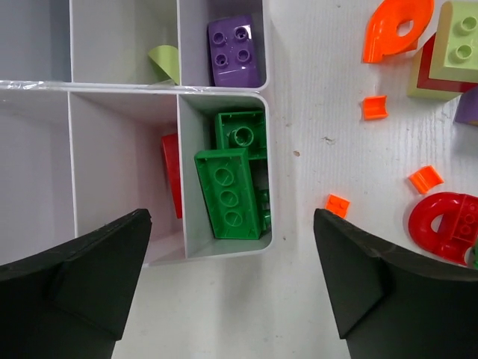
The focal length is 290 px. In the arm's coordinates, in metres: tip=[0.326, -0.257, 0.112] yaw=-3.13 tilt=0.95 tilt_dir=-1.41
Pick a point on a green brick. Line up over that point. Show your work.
Green brick: at (222, 168)
Where the gripper would land: (246, 211)
Gap right in the image ≈ -0.012 m
Gap up in the image ≈ 0.026 m
Image right, in the arm's axes = (cos(yaw), sin(yaw)) = (cos(-3.13), sin(-3.13)) = (-1.000, -0.012)
Image up, in the arm's axes = (-sin(yaw), cos(yaw)) = (0.012, -1.000)
Move = gap right * image right + gap up * image up = -0.012 * (-1.000, -0.012) + 0.026 * (0.012, -1.000) = (0.012, -0.026) m
Goal = tip + move = (0.326, -0.257) + (0.012, -0.026) = (0.338, -0.283) m
Length of the move = sqrt(0.012^2 + (-0.026)^2) = 0.029 m
Lined up to begin with (within 0.02 m)? 0.029 >= 0.02, so no
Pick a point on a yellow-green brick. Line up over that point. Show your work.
Yellow-green brick: at (455, 50)
Where the gripper would land: (246, 211)
Gap right in the image ≈ 0.123 m
Gap up in the image ≈ 0.092 m
Image right, in the arm's axes = (cos(yaw), sin(yaw)) = (cos(-3.13), sin(-3.13)) = (-1.000, -0.012)
Image up, in the arm's axes = (-sin(yaw), cos(yaw)) = (0.012, -1.000)
Move = gap right * image right + gap up * image up = 0.123 * (-1.000, -0.012) + 0.092 * (0.012, -1.000) = (-0.122, -0.093) m
Goal = tip + move = (0.326, -0.257) + (-0.122, -0.093) = (0.204, -0.350) m
Length of the move = sqrt((-0.122)^2 + (-0.093)^2) = 0.153 m
Lined up to begin with (within 0.02 m)? 0.153 >= 0.02, so no
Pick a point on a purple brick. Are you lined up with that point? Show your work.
Purple brick: at (231, 44)
Where the gripper would land: (246, 211)
Gap right in the image ≈ -0.012 m
Gap up in the image ≈ 0.117 m
Image right, in the arm's axes = (cos(yaw), sin(yaw)) = (cos(-3.13), sin(-3.13)) = (-1.000, -0.012)
Image up, in the arm's axes = (-sin(yaw), cos(yaw)) = (0.012, -1.000)
Move = gap right * image right + gap up * image up = -0.012 * (-1.000, -0.012) + 0.117 * (0.012, -1.000) = (0.013, -0.117) m
Goal = tip + move = (0.326, -0.257) + (0.013, -0.117) = (0.339, -0.374) m
Length of the move = sqrt(0.013^2 + (-0.117)^2) = 0.118 m
Lined up (within 0.02 m)? 0.118 >= 0.02, so no
